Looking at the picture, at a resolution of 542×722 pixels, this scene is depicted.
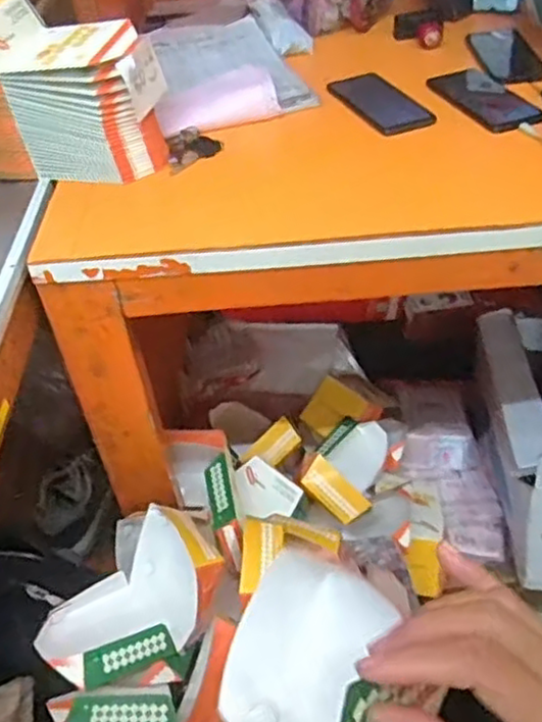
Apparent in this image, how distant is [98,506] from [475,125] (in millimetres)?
931

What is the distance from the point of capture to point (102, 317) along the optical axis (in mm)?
729

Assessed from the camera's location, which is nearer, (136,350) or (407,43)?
(136,350)

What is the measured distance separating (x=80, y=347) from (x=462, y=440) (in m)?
0.756

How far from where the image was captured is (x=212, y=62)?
0.991 metres

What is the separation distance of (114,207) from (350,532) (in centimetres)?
61.0

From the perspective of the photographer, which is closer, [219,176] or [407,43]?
[219,176]

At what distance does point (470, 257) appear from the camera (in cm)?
71.0

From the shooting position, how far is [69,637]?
0.766 meters

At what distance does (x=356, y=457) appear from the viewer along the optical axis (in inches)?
46.71

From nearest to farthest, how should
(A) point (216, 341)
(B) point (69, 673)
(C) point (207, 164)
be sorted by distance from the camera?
1. (B) point (69, 673)
2. (C) point (207, 164)
3. (A) point (216, 341)

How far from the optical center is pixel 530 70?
1.100 metres

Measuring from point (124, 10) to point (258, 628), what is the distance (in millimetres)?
1099

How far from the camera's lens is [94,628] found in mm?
783

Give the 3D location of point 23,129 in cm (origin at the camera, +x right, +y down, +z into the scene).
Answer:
(-27.2, -25.6, 75.3)

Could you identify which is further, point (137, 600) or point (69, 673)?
point (137, 600)

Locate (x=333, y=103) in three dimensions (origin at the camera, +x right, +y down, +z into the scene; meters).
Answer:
(0.081, -0.335, 0.888)

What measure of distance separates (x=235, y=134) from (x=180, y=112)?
11.0 cm

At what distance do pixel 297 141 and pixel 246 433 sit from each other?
572 mm

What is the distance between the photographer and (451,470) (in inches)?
49.44

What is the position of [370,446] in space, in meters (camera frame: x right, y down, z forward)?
(0.165, 0.141, 1.181)

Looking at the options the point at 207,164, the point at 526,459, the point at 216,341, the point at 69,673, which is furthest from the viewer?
the point at 216,341

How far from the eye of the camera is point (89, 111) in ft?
2.340
